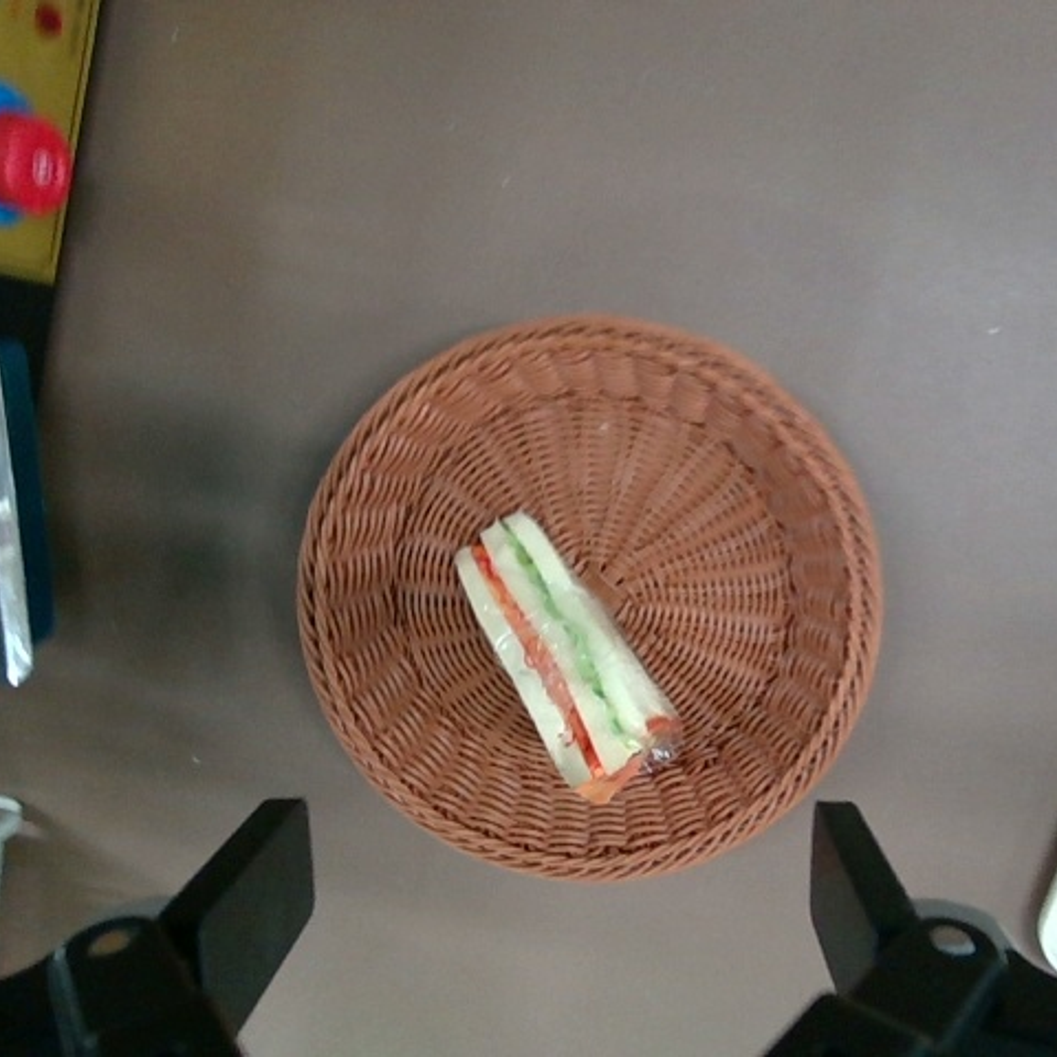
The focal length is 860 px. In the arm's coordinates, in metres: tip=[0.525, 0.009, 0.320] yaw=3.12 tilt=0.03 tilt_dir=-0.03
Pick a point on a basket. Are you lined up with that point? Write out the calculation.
Basket: pixel (696, 496)
Spot straight below the gripper: (623, 546)
Error right in the image ≈ 0.038 m
Error up in the image ≈ 0.026 m
Image right, in the arm's axes = (cos(yaw), sin(yaw)) = (cos(3.12), sin(3.12)) = (-1.000, 0.022)
Image up, in the arm's axes = (-sin(yaw), cos(yaw)) = (-0.022, -1.000)
Move = error right × image right + error up × image up = 0.038 × (-1.000, 0.022) + 0.026 × (-0.022, -1.000) = (-0.039, -0.025) m
Goal = tip + move = (0.525, 0.009) + (-0.039, -0.025) = (0.486, -0.016) m
Distance to move = √((-0.039)² + (-0.025)²) = 0.046 m
Lined up (within 0.02 m)? 0.046 ≥ 0.02, so no
